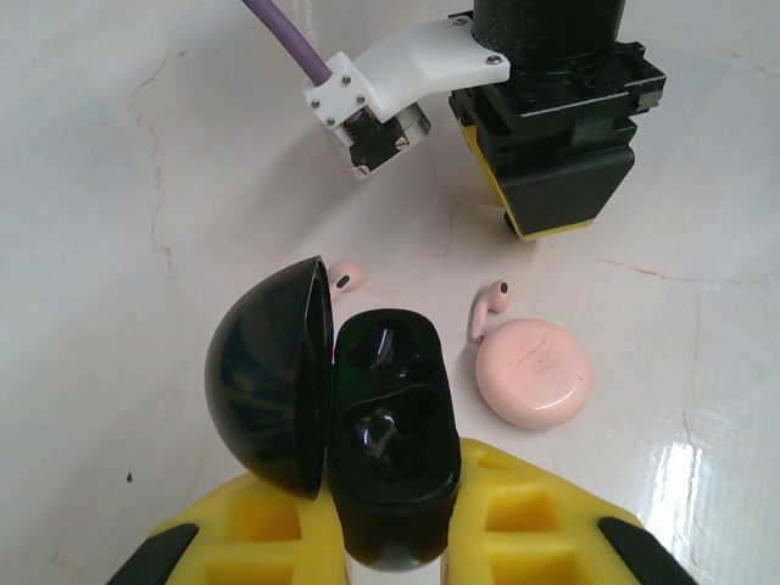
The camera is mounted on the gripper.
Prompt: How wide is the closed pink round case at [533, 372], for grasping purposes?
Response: It's about 4.8 centimeters across.

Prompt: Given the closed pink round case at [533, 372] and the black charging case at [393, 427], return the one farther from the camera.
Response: The closed pink round case sits farther back.

